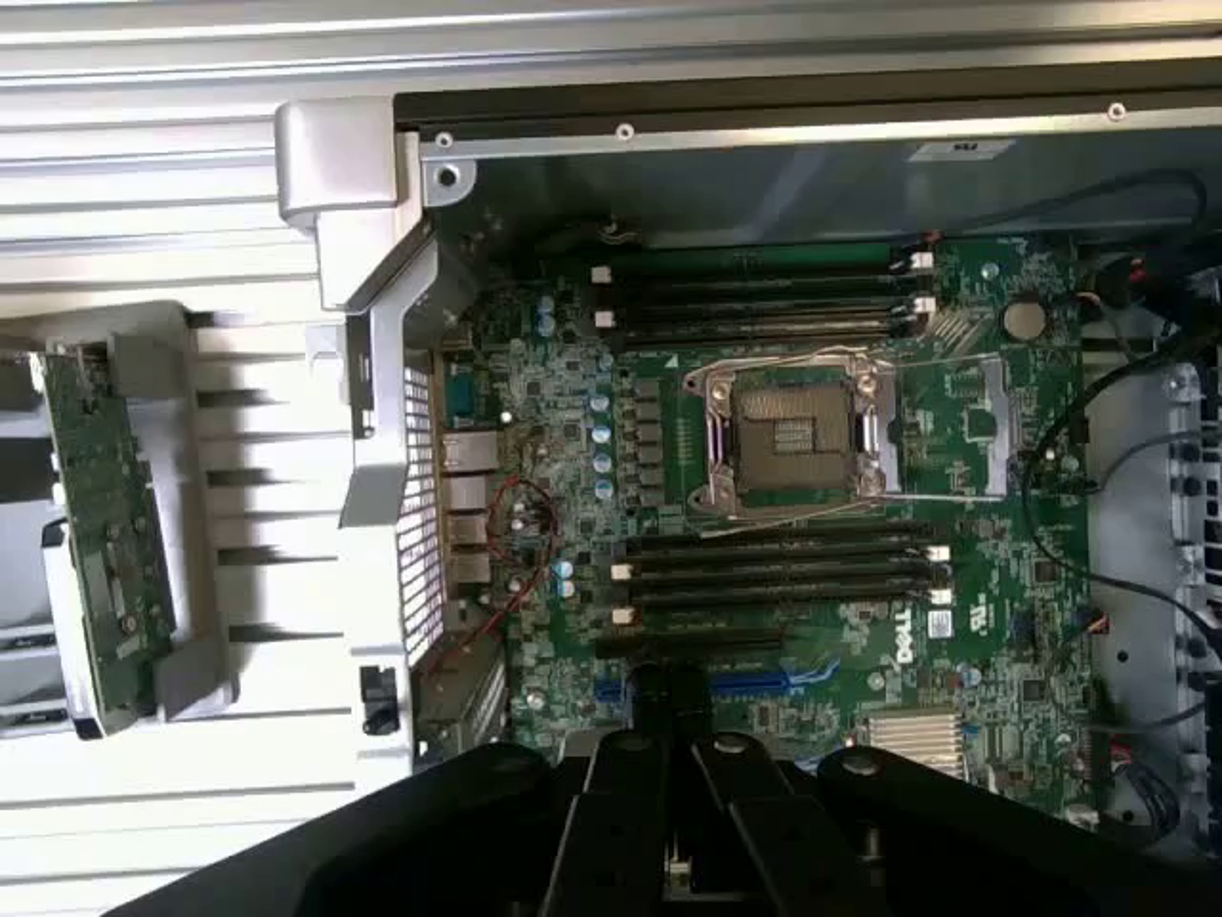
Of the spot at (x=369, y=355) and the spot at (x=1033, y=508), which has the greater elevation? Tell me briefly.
The one that's higher is the spot at (x=369, y=355).
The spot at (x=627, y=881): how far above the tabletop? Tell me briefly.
Relative to the tabletop, the height of the spot at (x=627, y=881) is 0.297 metres.
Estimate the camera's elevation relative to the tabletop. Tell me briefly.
The camera is 0.368 metres above the tabletop.
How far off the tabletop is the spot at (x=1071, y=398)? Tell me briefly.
The spot at (x=1071, y=398) is 0.000 metres above the tabletop.
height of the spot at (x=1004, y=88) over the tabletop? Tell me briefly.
Measured up from the tabletop, the spot at (x=1004, y=88) is at 0.154 metres.
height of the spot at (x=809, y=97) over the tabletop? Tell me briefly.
Measured up from the tabletop, the spot at (x=809, y=97) is at 0.157 metres.
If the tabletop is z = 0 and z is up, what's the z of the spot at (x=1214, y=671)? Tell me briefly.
Measured up from the tabletop, the spot at (x=1214, y=671) is at 0.018 metres.
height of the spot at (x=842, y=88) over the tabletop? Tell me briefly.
Relative to the tabletop, the height of the spot at (x=842, y=88) is 0.157 metres.
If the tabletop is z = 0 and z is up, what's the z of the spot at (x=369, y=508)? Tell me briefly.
Relative to the tabletop, the height of the spot at (x=369, y=508) is 0.158 metres.
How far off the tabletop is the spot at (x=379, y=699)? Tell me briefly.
Relative to the tabletop, the height of the spot at (x=379, y=699) is 0.161 metres.
